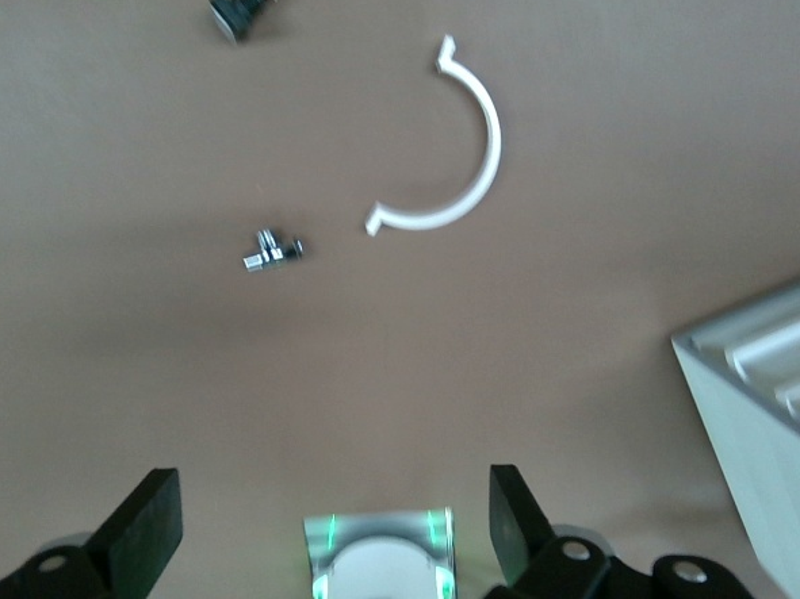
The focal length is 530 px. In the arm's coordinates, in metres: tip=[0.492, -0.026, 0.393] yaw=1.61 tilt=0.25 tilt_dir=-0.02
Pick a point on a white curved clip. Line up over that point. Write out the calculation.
White curved clip: at (383, 214)
Spot straight below the gripper: (365, 212)
Offset right in the image ≈ 0.018 m
Offset up in the image ≈ 0.001 m
Image right, in the arm's axes = (cos(yaw), sin(yaw)) = (cos(1.61), sin(1.61)) = (-0.039, 0.999)
Image up, in the arm's axes = (-sin(yaw), cos(yaw)) = (-0.999, -0.039)
Move = offset right × image right + offset up × image up = 0.018 × (-0.039, 0.999) + 0.001 × (-0.999, -0.039) = (-0.002, 0.018) m
Goal = tip + move = (0.492, -0.026) + (-0.002, 0.018) = (0.490, -0.008) m
Distance to move = √((-0.002)² + 0.018²) = 0.018 m
Lined up before the move (within 0.02 m)? 0.018 < 0.02, so yes
